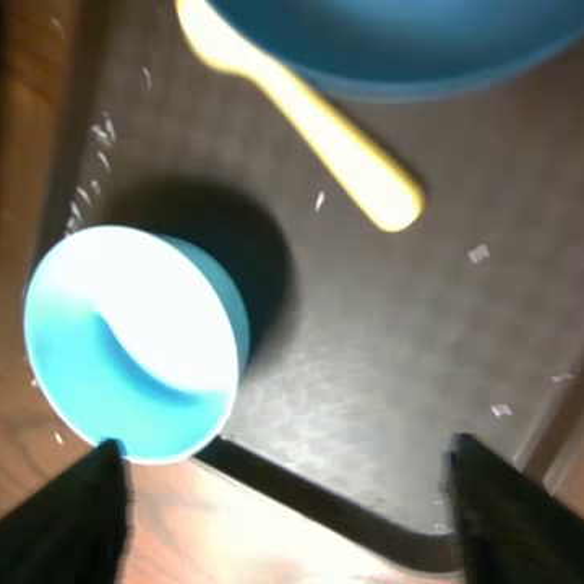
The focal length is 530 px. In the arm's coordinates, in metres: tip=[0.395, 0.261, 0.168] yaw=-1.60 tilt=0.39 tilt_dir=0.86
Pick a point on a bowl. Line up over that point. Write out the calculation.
Bowl: pixel (137, 323)
Where the gripper would land: (389, 299)
Offset right in the image ~ -0.143 m
Offset up in the image ~ -0.024 m
Image right, in the arm's axes = (cos(yaw), sin(yaw)) = (cos(-1.60), sin(-1.60)) = (-0.029, -1.000)
Image up, in the arm's axes = (-sin(yaw), cos(yaw)) = (1.000, -0.029)
Move = offset right * image right + offset up * image up = -0.143 * (-0.029, -1.000) + (-0.024) * (1.000, -0.029) = (-0.020, 0.144) m
Target = tip + move = (0.395, 0.261) + (-0.020, 0.144) = (0.375, 0.405) m
Length of the move = sqrt((-0.020)**2 + 0.144**2) = 0.145 m
Already lined up (within 0.02 m)? 0.145 >= 0.02, so no
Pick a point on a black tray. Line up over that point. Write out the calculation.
Black tray: pixel (424, 343)
Where the gripper would land: (389, 299)
Offset right in the image ~ 0.018 m
Offset up in the image ~ -0.020 m
Image right, in the arm's axes = (cos(yaw), sin(yaw)) = (cos(-1.60), sin(-1.60)) = (-0.029, -1.000)
Image up, in the arm's axes = (-sin(yaw), cos(yaw)) = (1.000, -0.029)
Move = offset right * image right + offset up * image up = 0.018 * (-0.029, -1.000) + (-0.020) * (1.000, -0.029) = (-0.021, -0.017) m
Target = tip + move = (0.395, 0.261) + (-0.021, -0.017) = (0.374, 0.244) m
Length of the move = sqrt((-0.021)**2 + (-0.017)**2) = 0.027 m
Already lined up (within 0.02 m)? 0.027 >= 0.02, so no
